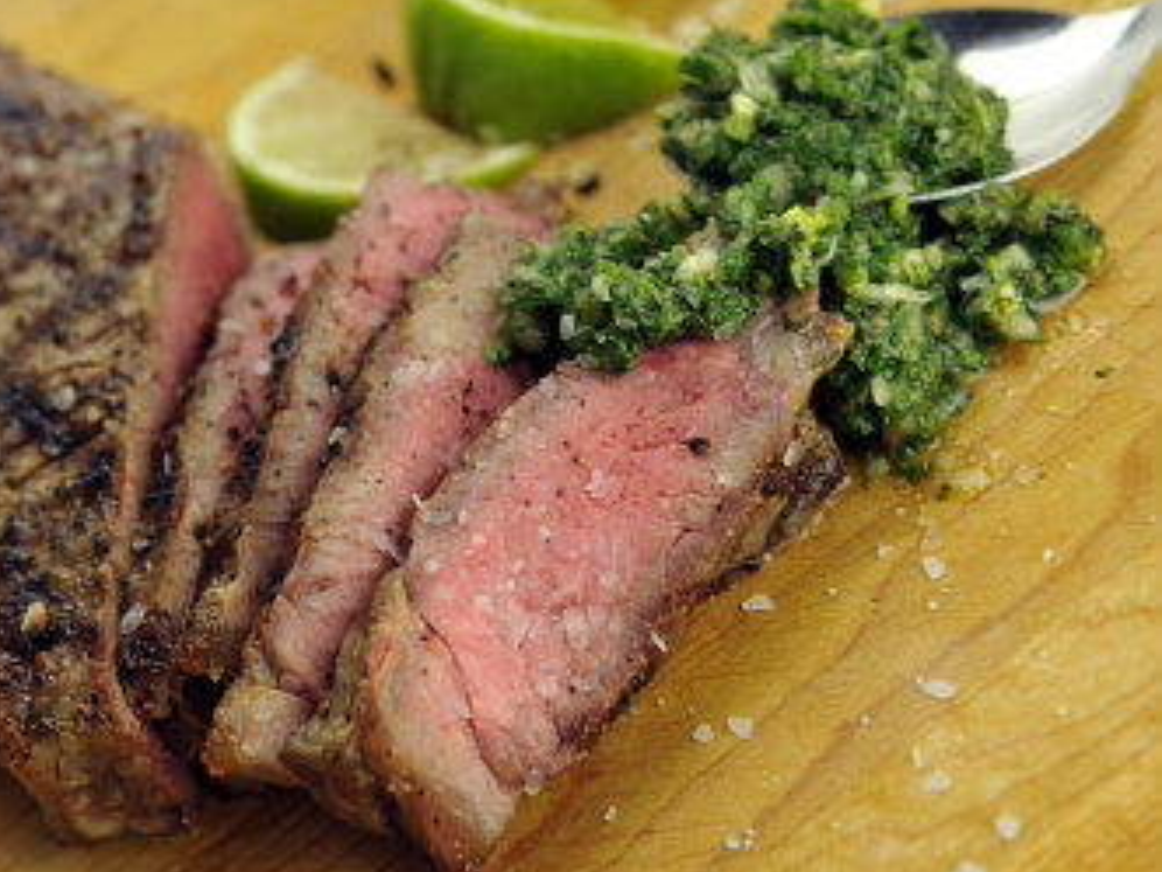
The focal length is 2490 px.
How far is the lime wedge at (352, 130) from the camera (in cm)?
43.6
